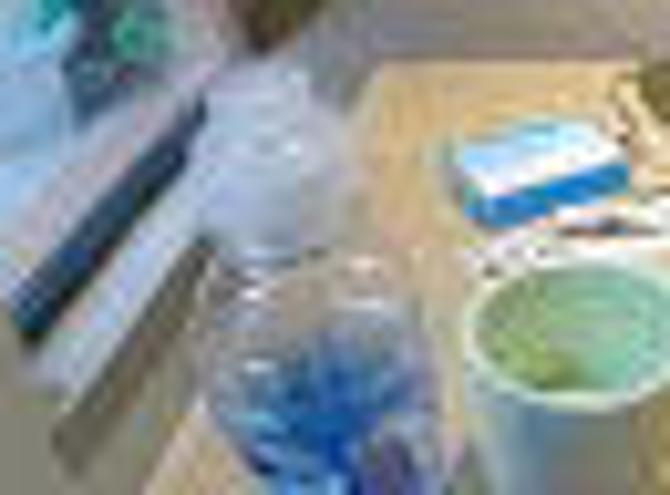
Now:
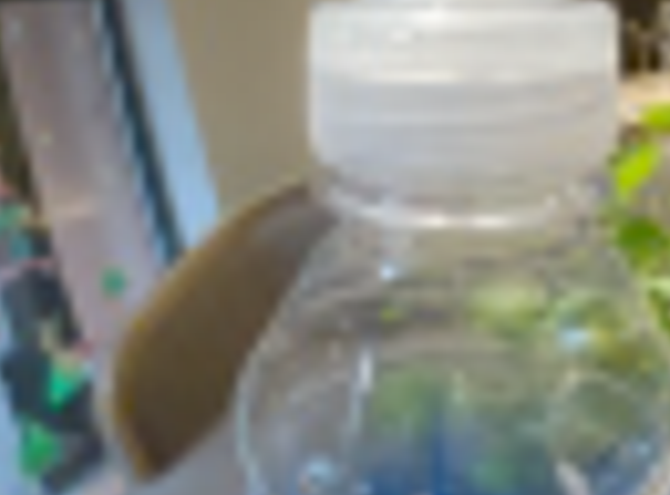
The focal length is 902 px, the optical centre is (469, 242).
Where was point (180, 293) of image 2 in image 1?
out of view
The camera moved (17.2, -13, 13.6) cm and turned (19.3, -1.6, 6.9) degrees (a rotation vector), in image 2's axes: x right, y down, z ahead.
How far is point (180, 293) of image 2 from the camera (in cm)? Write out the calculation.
In image 1: out of view, so can't triangulate
Depth ≈ 143.4 cm
